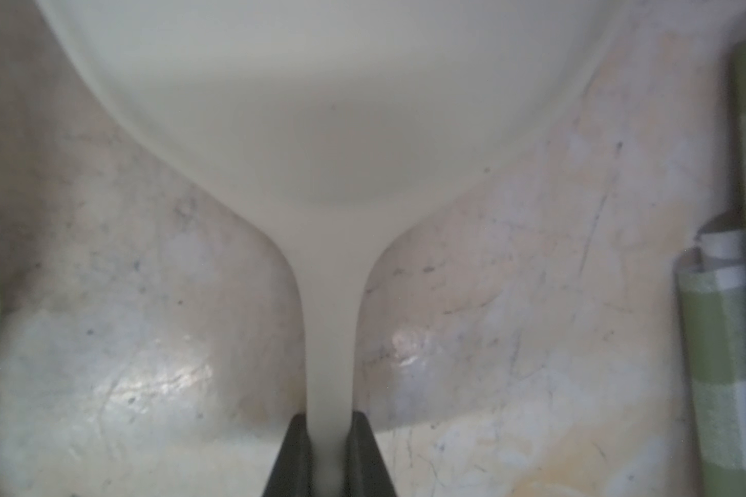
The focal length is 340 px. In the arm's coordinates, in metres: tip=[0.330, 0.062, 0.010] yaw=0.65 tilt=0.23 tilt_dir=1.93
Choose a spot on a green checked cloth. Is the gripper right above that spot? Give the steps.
Green checked cloth: at (713, 293)
Going straight down, the gripper lands at: (333, 420)
Gap right in the image ≈ 0.100 m
Gap up in the image ≈ 0.034 m
Image right, in the arm's axes = (cos(yaw), sin(yaw)) = (cos(0.65), sin(0.65)) = (0.796, 0.605)
Image up, in the arm's axes = (-sin(yaw), cos(yaw)) = (-0.605, 0.796)
Move = gap right * image right + gap up * image up = 0.100 * (0.796, 0.605) + 0.034 * (-0.605, 0.796) = (0.059, 0.088) m
Target = tip + move = (0.330, 0.062) + (0.059, 0.088) = (0.389, 0.150) m
Distance to move = sqrt(0.059^2 + 0.088^2) = 0.106 m
Lined up (within 0.02 m)? 0.106 >= 0.02, so no
